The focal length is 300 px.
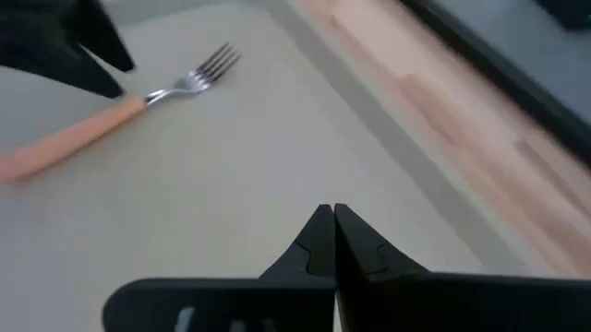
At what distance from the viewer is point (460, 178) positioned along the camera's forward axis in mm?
232

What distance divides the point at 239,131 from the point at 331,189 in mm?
90

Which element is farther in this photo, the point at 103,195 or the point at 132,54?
the point at 132,54

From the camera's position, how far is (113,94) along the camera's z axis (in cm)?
21.7

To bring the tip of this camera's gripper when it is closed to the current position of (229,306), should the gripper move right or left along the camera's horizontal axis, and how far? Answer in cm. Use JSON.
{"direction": "left", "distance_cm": 1.9}

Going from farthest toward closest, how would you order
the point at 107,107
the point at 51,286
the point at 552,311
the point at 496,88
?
the point at 496,88
the point at 107,107
the point at 51,286
the point at 552,311

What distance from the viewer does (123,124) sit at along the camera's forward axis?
0.24 metres

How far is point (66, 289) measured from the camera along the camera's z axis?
0.18 meters

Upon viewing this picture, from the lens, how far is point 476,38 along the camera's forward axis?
1.088 ft

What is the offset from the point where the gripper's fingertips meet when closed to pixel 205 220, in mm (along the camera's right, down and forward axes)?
(-76, 19, 104)

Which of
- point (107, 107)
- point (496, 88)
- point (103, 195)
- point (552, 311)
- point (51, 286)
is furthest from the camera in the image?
point (496, 88)

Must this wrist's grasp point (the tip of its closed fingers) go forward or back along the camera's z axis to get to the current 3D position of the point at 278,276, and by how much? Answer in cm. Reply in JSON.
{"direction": "back", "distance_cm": 5.0}

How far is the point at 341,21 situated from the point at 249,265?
28.2 centimetres

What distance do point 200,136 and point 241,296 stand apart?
0.744ft

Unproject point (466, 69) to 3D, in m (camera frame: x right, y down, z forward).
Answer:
(0.184, -0.107, 0.325)

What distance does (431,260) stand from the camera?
0.22m

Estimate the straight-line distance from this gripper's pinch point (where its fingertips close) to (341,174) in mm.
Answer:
137

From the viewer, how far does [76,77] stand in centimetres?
19.4

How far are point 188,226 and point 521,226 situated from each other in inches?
10.11

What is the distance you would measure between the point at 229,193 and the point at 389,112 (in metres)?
0.15

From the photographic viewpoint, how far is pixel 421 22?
1.170 ft

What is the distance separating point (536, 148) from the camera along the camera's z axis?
281mm

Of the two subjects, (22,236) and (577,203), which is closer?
(22,236)

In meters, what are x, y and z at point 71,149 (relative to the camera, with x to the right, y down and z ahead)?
(-0.171, -0.014, 0.226)

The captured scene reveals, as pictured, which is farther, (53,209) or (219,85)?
(219,85)

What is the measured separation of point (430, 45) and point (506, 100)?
0.324ft

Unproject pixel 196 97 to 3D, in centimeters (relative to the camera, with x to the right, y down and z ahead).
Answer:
(-8.9, -6.3, 26.6)
